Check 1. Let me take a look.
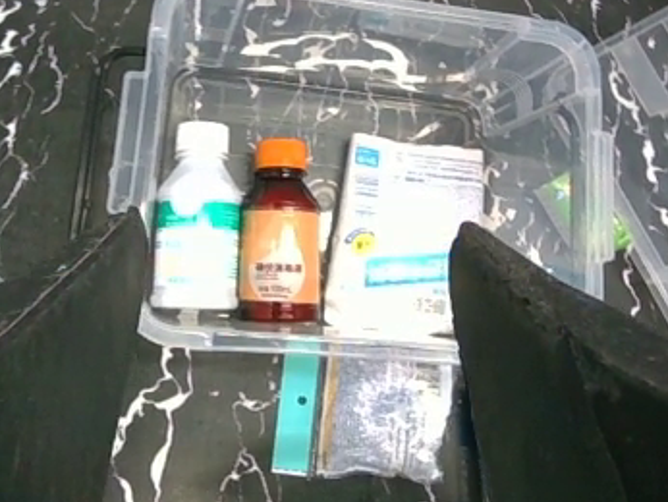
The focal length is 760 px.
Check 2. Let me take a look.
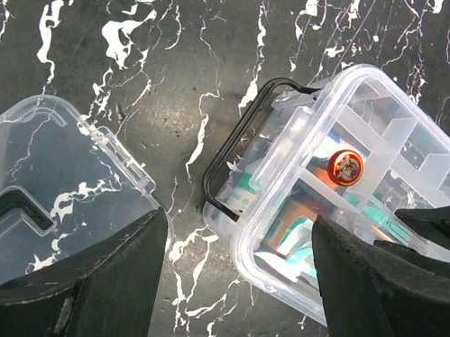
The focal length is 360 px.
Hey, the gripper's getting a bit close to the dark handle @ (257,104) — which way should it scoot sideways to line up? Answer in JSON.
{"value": "right"}
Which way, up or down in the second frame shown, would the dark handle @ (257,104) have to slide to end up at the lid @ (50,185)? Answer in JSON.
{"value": "down"}
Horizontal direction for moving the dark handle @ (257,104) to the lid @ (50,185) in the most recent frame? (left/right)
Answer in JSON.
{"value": "left"}
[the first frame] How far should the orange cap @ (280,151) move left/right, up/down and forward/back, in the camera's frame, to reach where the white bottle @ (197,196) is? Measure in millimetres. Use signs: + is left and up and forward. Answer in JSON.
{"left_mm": 42, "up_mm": -23, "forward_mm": -21}
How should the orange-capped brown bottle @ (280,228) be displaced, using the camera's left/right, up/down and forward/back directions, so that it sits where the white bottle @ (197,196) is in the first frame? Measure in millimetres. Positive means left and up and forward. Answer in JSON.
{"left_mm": 43, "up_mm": 18, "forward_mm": -5}
